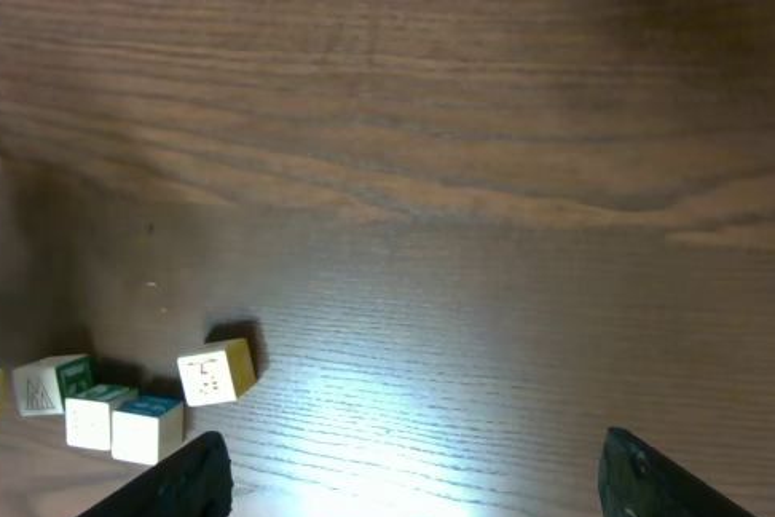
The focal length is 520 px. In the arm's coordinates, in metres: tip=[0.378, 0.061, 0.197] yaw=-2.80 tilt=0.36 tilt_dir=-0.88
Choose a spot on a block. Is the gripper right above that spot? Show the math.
Block: pixel (149, 417)
Where the gripper would land: (453, 313)
Error right in the picture ≈ -0.177 m
Error up in the picture ≈ -0.062 m
Picture right, in the arm's axes = (cos(yaw), sin(yaw)) = (cos(-2.80), sin(-2.80)) = (-0.942, -0.335)
Picture up, in the arm's axes = (-sin(yaw), cos(yaw)) = (0.335, -0.942)
Move = error right × picture right + error up × picture up = -0.177 × (-0.942, -0.335) + (-0.062) × (0.335, -0.942) = (0.146, 0.118) m
New position = tip + move = (0.378, 0.061) + (0.146, 0.118) = (0.524, 0.179) m
Distance to move = √(0.146² + 0.118²) = 0.188 m
Lined up (within 0.02 m)? 0.188 ≥ 0.02, so no
